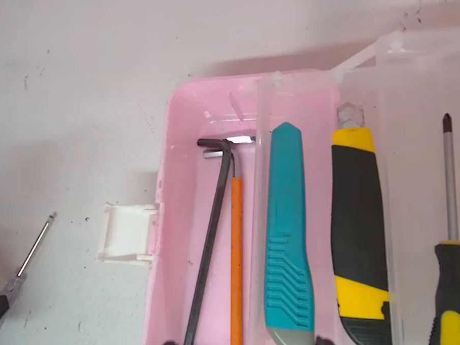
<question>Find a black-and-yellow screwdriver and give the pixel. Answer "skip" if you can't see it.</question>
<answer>(459, 336)</answer>
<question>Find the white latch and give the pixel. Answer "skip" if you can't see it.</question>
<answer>(127, 239)</answer>
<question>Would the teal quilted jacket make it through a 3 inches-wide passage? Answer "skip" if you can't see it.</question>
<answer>skip</answer>
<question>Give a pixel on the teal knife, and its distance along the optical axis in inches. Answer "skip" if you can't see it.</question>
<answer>(288, 241), 9.5 inches</answer>
